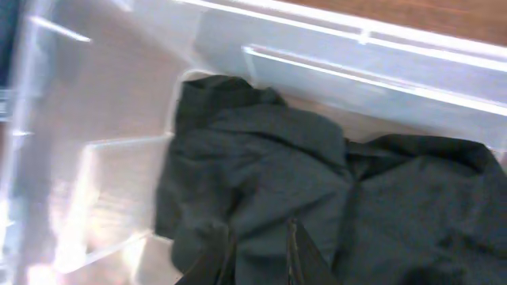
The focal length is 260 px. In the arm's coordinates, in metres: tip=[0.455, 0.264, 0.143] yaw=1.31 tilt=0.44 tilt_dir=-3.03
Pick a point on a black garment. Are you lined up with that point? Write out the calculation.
Black garment: at (261, 182)
Spot straight below the gripper: (273, 187)
Error right in the image: about -0.008 m
Error up in the image: about 0.004 m
Image right, in the arm's axes = (cos(yaw), sin(yaw)) = (cos(1.31), sin(1.31)) = (0.258, 0.966)
Image up, in the arm's axes = (-sin(yaw), cos(yaw)) = (-0.966, 0.258)
Move = error right * image right + error up * image up = -0.008 * (0.258, 0.966) + 0.004 * (-0.966, 0.258) = (-0.006, -0.007) m
New position = tip + move = (0.455, 0.264) + (-0.006, -0.007) = (0.449, 0.257) m
Distance to move = sqrt((-0.006)^2 + (-0.007)^2) = 0.009 m
Lined up (within 0.02 m)? 0.009 < 0.02, so yes
